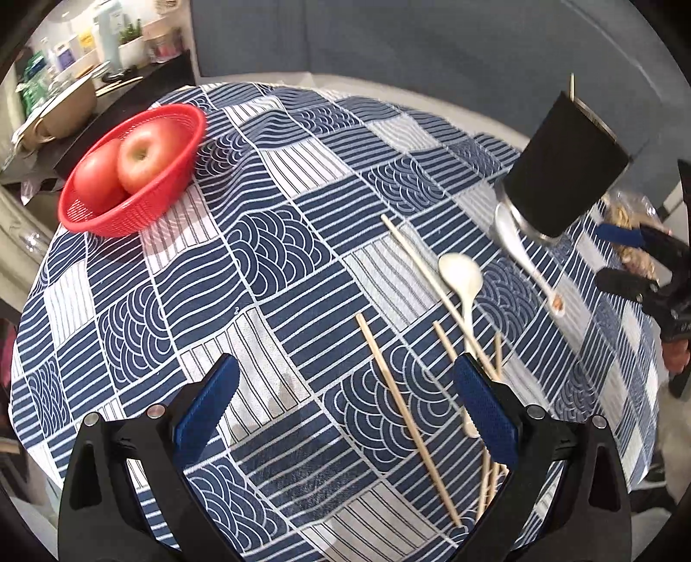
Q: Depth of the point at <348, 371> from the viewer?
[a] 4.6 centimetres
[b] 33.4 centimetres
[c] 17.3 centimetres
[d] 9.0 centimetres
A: [c]
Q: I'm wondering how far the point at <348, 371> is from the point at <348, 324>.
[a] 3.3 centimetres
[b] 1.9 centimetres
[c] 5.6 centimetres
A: [a]
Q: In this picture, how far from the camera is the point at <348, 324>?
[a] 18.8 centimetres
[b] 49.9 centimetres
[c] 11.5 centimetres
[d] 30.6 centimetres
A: [a]
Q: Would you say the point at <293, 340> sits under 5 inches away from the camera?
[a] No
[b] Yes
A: [a]
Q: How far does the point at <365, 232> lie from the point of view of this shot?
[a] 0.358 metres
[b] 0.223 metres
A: [b]
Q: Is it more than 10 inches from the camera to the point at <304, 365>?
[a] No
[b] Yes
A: [a]
